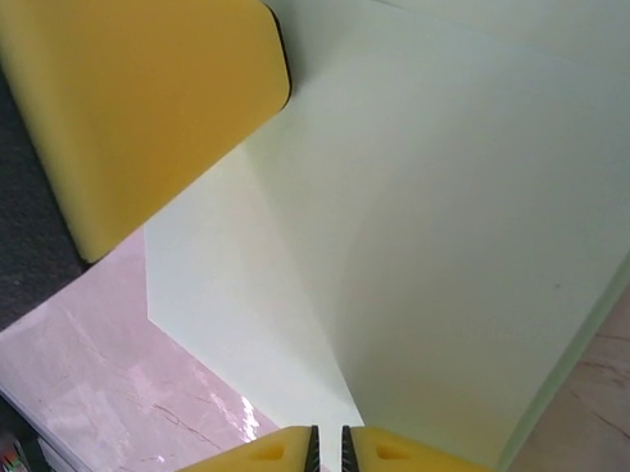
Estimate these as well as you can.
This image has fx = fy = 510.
Can you tell me whether the spot at (250, 307) or the spot at (592, 140) is closer to the camera?

spot at (592, 140)

Would the spot at (385, 202) be more than 4.4 centimetres from the camera in this shot?

Yes.

How far does the spot at (481, 341) lie from the point of view of this shot? In cm, please. Round it.

8

How much distance separates the camera from the spot at (583, 232)? In cm, please. Round it.

6

How far away from the viewer does the spot at (123, 441) sit? In cm, please. Round it.

20

Tell me the distance between the camera and the spot at (205, 96). In cm, please. Round it.

6

